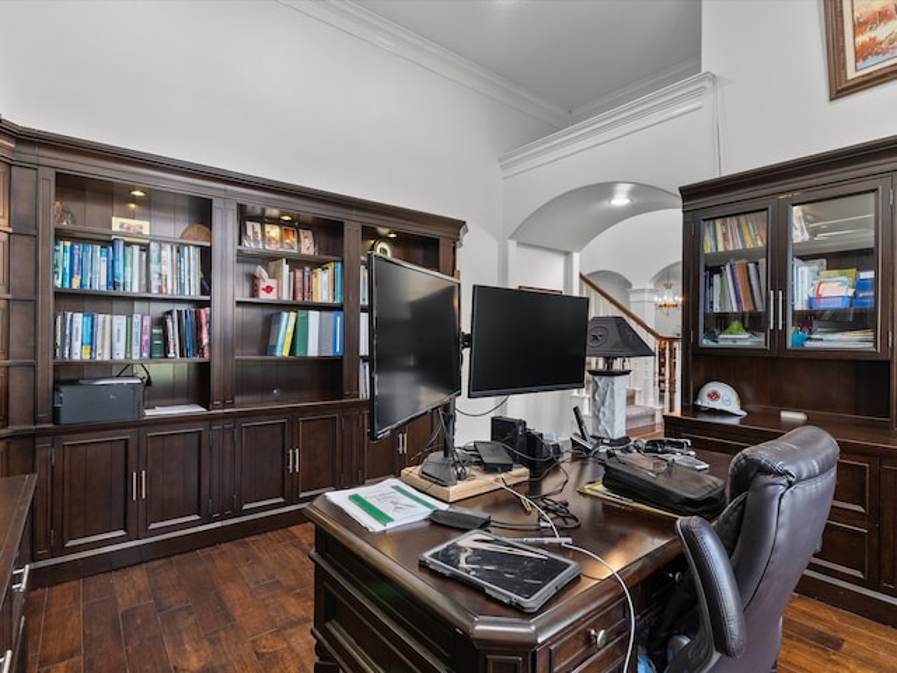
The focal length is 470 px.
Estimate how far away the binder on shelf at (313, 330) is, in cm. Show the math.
Endpoints: (313, 310), (312, 356)
Physical span ≈ 31.2 cm
Apparent span = √((313 - 312)² + (356 - 310)²) = 46 px
Depth = focal length × physical span / apparent span = 470 × 31.2 / 46 = 318.8 cm
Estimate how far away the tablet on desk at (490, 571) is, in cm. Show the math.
Endpoints: (419, 558), (580, 572)
Physical span ≈ 31.2 cm
Apparent span = √((580 - 419)² + (572 - 558)²) = 162 px
Depth = focal length × physical span / apparent span = 470 × 31.2 / 162 = 90.5 cm
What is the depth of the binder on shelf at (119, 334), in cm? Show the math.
Endpoints: (118, 315), (118, 359)
Physical span ≈ 23.9 cm
Apparent span = 359 - 315 = 44 px
Depth = focal length × physical span / apparent span = 470 × 23.9 / 44 = 255.3 cm
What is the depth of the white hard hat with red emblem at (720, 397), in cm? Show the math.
Endpoints: (695, 403), (746, 412)
Physical span ≈ 31.3 cm
Apparent span = √((746 - 695)² + (412 - 403)²) = 52 px
Depth = focal length × physical span / apparent span = 470 × 31.3 / 52 = 282.9 cm
